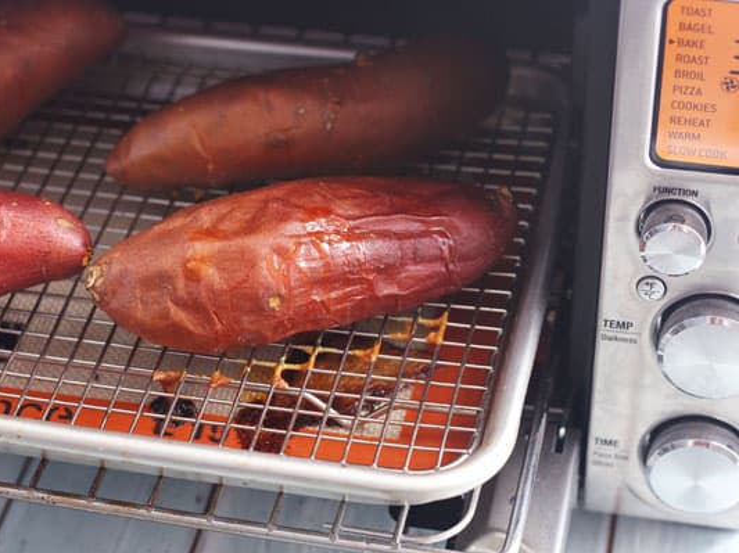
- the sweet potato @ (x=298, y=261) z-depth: 0.76 meters.
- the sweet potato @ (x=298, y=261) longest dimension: 0.17 meters.
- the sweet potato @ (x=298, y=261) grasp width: 0.06 meters.
